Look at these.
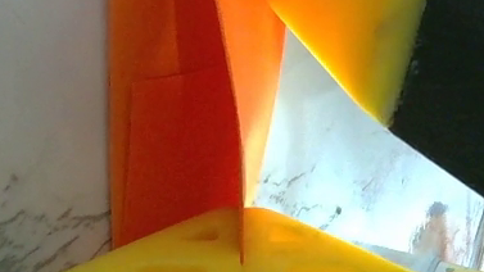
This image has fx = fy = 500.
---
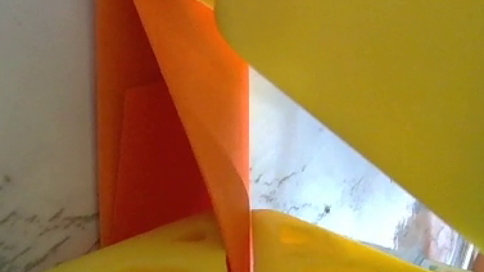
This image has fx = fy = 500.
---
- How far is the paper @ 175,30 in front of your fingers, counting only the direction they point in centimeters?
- 0.7 cm
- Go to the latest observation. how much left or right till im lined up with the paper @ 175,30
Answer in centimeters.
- left 1.1 cm
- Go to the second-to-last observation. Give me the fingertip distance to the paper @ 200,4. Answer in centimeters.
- 4.4 cm
